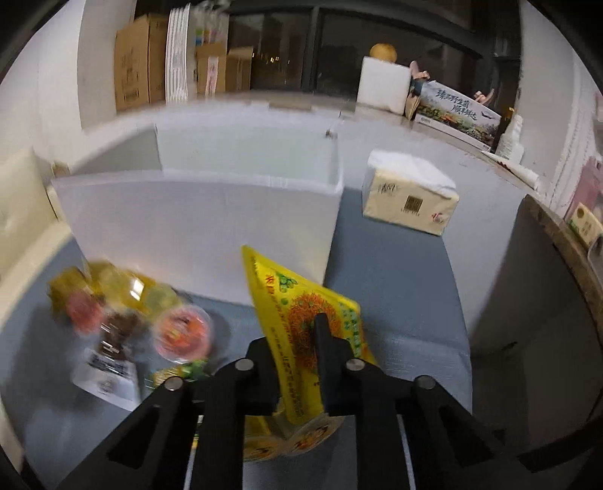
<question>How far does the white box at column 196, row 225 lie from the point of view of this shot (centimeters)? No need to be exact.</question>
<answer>15 cm</answer>
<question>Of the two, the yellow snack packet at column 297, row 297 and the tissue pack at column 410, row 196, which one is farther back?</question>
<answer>The tissue pack</answer>
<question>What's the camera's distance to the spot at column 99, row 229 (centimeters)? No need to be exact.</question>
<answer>17 cm</answer>
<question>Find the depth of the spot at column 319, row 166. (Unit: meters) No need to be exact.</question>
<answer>0.30 m</answer>
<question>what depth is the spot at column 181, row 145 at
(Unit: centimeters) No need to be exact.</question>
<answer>31 cm</answer>
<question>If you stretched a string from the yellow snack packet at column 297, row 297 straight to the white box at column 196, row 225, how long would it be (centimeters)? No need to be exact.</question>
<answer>9 cm</answer>
